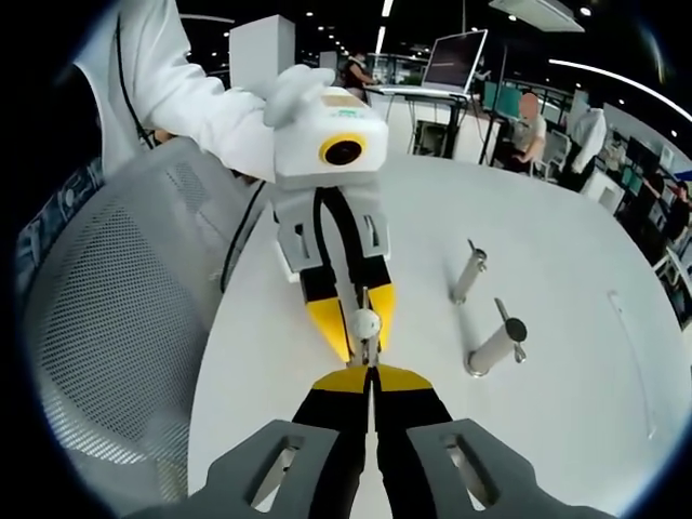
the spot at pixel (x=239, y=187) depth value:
28 centimetres
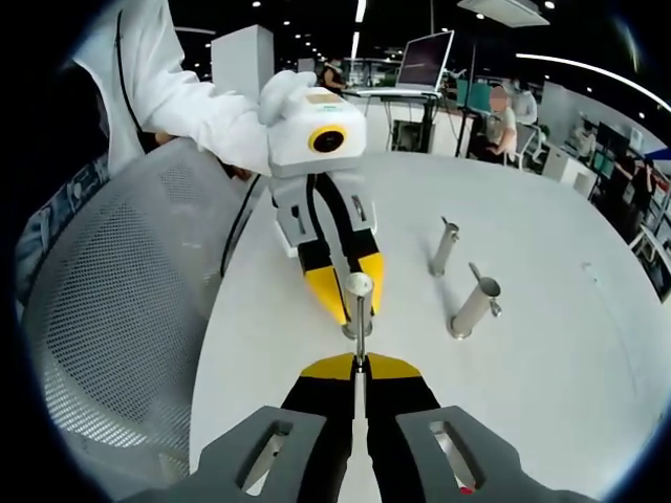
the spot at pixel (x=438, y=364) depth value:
16 centimetres
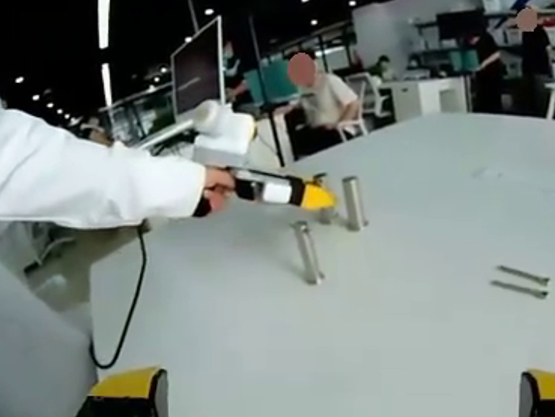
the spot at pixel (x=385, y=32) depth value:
526 centimetres
